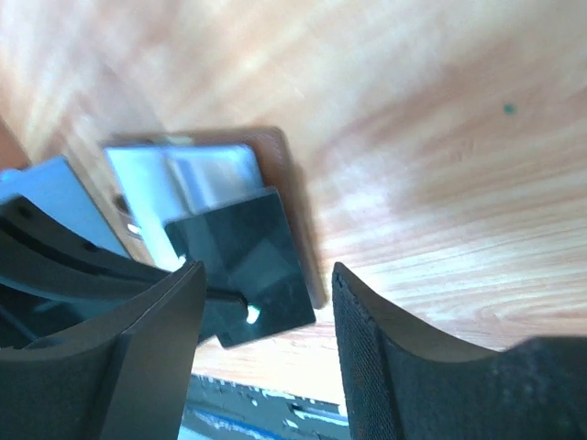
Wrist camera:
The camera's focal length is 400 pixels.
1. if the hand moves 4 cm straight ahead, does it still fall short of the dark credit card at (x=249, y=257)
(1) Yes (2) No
(2) No
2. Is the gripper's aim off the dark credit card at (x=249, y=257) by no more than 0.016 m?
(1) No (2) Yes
(1) No
